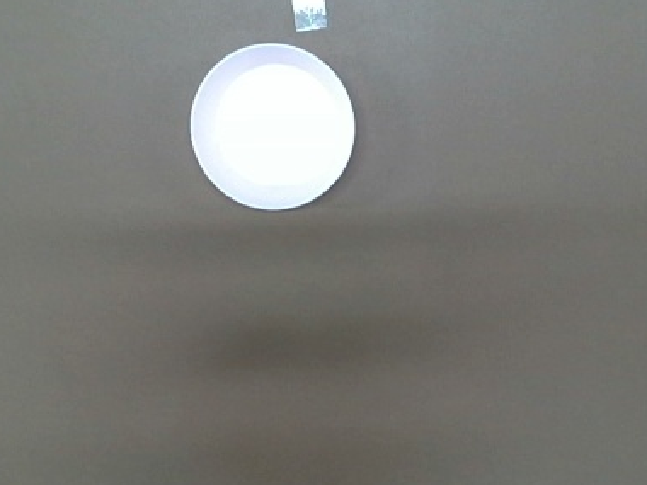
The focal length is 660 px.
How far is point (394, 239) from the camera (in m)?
0.537
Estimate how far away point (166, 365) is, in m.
0.566
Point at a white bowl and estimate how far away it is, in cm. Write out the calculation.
Location: (273, 128)
Opposite edges: (272, 43), (272, 210)
Size in pixels = 210 - 43 = 167 px
Physical size ≈ 12.7 cm
Depth = focal length × physical size / size in pixels = 660 × 12.7 / 167 = 50.2 cm
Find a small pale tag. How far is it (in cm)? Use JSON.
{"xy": [309, 11], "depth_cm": 49.5}
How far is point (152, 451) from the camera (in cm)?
58.4
